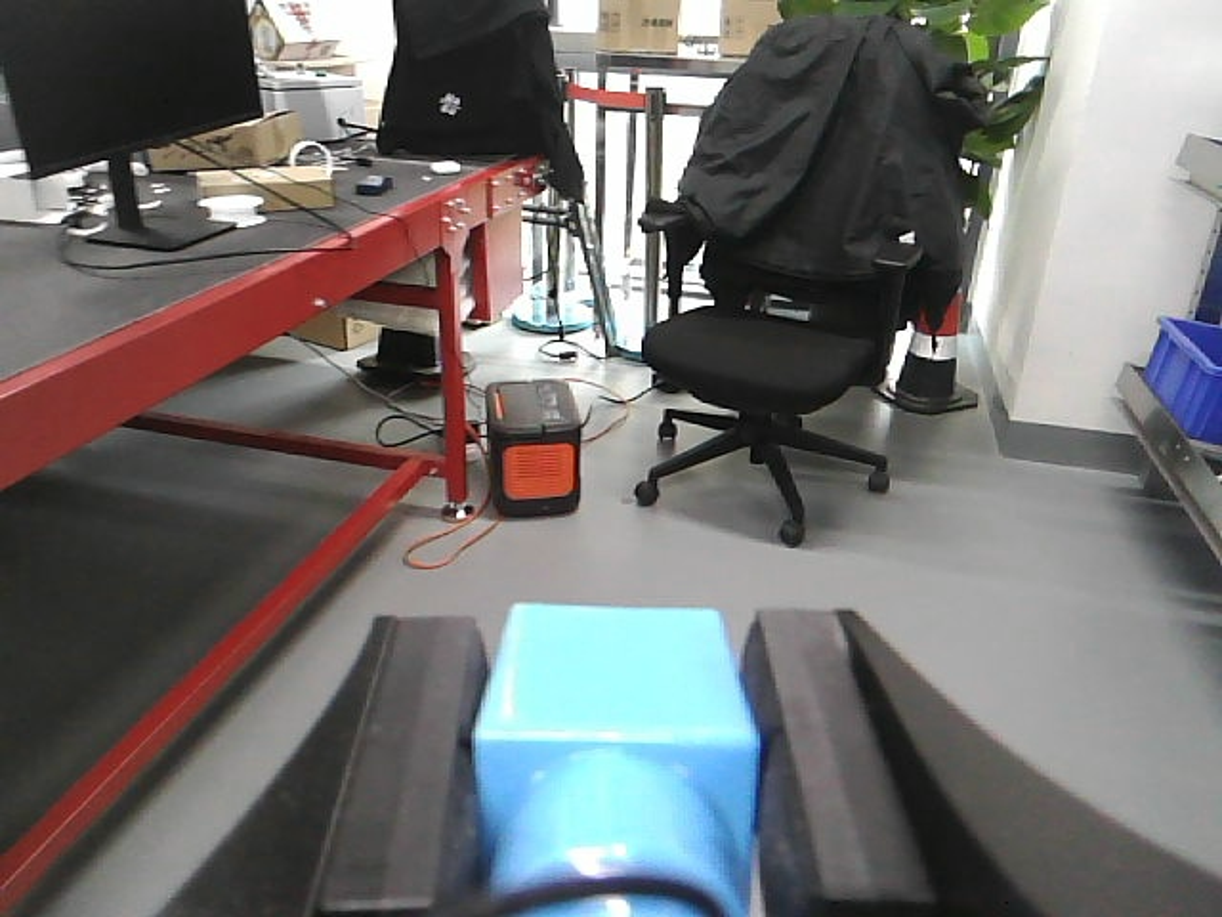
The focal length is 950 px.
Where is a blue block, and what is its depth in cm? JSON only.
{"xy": [617, 740], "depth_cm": 8.9}
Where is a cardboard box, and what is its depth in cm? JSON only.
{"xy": [260, 142], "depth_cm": 198.3}
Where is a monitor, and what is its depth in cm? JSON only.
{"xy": [107, 77], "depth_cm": 138.6}
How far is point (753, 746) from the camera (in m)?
0.090
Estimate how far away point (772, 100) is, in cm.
231.2
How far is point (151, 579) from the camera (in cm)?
203.0
